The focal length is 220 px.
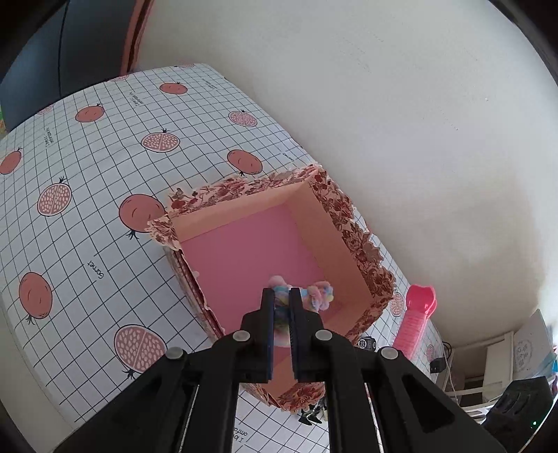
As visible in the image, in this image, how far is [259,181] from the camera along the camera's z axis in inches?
9.57

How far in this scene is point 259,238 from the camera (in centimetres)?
33.7

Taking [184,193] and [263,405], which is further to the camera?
[263,405]

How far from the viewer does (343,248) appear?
32.8cm

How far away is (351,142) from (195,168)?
38.1cm

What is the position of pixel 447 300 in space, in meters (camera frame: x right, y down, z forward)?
(0.549, 0.198, 0.512)

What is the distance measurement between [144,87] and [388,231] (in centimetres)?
74.9

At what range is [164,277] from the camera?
245 millimetres

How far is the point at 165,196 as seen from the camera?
0.29 metres

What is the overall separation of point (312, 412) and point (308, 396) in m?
0.13

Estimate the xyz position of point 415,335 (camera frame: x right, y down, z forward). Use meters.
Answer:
(0.116, 0.081, 0.139)

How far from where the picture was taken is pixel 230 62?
0.52 meters

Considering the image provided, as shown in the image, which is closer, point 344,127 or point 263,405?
point 263,405

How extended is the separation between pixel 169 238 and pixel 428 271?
2.150ft

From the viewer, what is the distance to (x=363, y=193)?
537 millimetres

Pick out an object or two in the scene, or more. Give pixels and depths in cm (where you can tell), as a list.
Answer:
- pastel fuzzy hair tie (317, 293)
- pomegranate-print tablecloth (87, 244)
- floral box (352, 223): 30.2 cm
- pink hair roller clip (416, 314): 14.9 cm

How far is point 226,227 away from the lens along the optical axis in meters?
0.32
